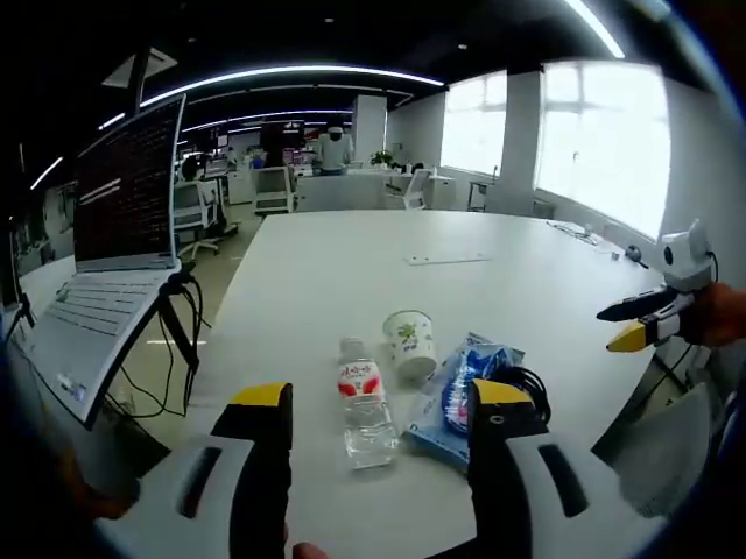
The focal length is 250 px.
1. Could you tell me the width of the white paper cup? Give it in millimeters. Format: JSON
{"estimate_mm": 56}
